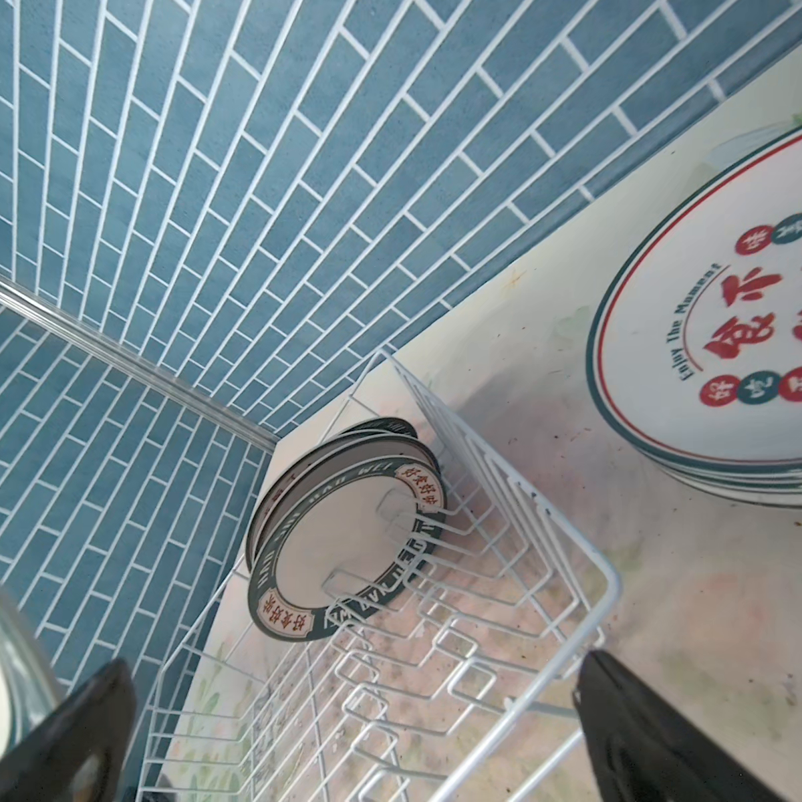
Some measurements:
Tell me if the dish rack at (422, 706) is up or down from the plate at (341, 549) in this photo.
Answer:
Down
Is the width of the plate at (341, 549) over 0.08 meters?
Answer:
Yes
